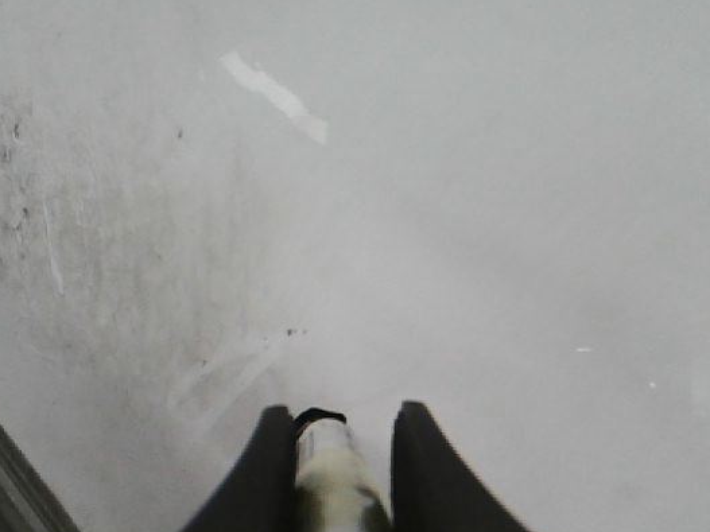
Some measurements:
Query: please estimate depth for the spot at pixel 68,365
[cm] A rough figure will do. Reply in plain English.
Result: The depth is 22 centimetres.
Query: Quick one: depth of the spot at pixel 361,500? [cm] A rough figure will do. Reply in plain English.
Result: The spot at pixel 361,500 sits about 10 centimetres away.
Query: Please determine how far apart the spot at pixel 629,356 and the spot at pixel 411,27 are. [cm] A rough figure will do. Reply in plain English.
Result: Estimated: 10 centimetres.
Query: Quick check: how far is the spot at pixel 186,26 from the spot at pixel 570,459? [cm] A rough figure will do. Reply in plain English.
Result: 17 centimetres or so.
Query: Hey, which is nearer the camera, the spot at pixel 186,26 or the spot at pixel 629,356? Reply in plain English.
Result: The spot at pixel 629,356, it seems.
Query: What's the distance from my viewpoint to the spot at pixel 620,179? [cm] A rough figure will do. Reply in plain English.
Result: It's 16 centimetres away.
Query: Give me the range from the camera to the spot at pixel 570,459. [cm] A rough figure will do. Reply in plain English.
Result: The spot at pixel 570,459 sits about 16 centimetres away.
